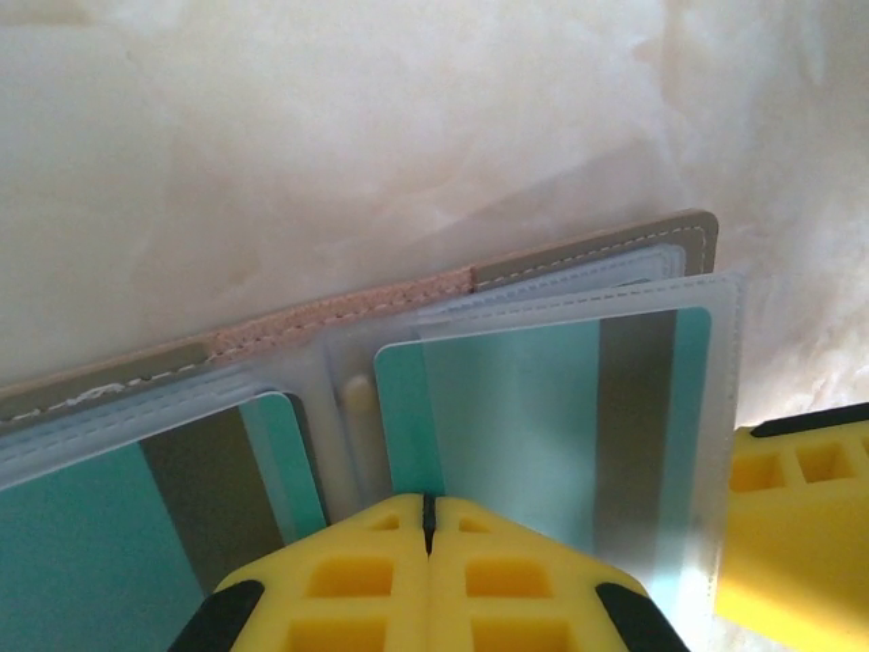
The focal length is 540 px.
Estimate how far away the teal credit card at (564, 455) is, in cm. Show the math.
Physical size ~ 5.4 cm
Opposite edges: (392, 476), (697, 439)
Size in the image = sqrt((697 - 392)**2 + (476 - 439)**2) = 307 px
Distance from the camera = focal length * physical size / size in the image = 540 * 5.4 / 307 = 9.5 cm
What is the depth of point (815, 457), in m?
0.105
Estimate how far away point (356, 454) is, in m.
0.089
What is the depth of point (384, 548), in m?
0.071
